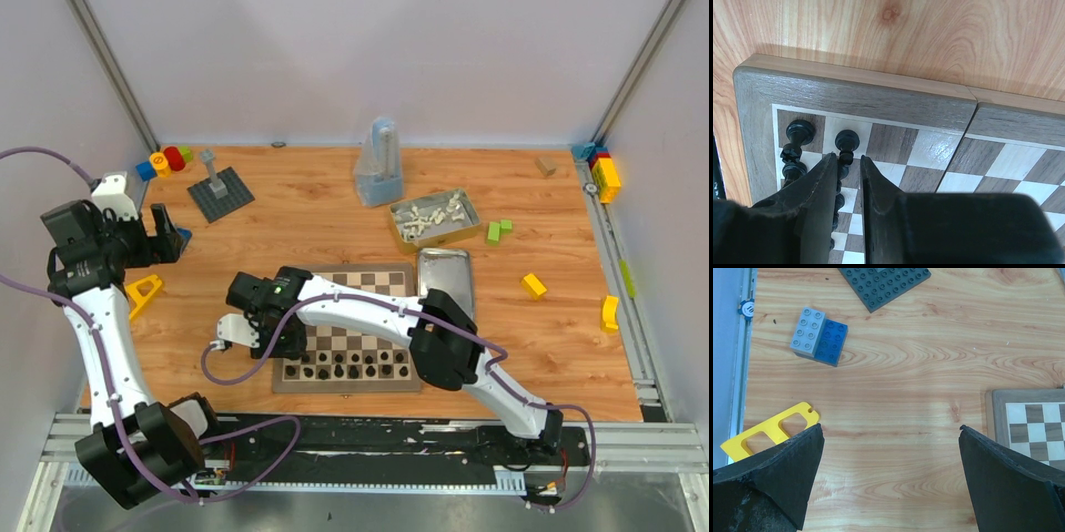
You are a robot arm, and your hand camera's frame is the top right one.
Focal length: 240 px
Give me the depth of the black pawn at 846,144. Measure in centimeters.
15.1 cm.

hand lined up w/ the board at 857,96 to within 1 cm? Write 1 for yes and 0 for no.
0

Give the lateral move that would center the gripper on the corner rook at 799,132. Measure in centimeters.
Left: 2.9 cm.

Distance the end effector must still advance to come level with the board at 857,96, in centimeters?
2.2 cm.

